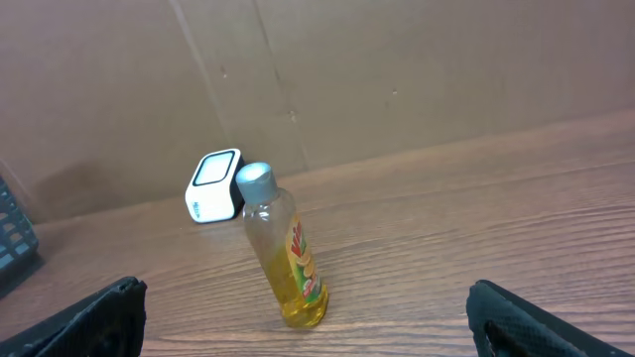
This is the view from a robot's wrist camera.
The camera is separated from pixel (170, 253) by 52 centimetres.
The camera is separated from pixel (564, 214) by 35 centimetres.
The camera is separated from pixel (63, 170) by 76 centimetres.
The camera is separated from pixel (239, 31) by 56 centimetres.
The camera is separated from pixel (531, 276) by 29 centimetres.
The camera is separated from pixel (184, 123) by 66 centimetres.
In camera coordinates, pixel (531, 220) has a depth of 36 centimetres.
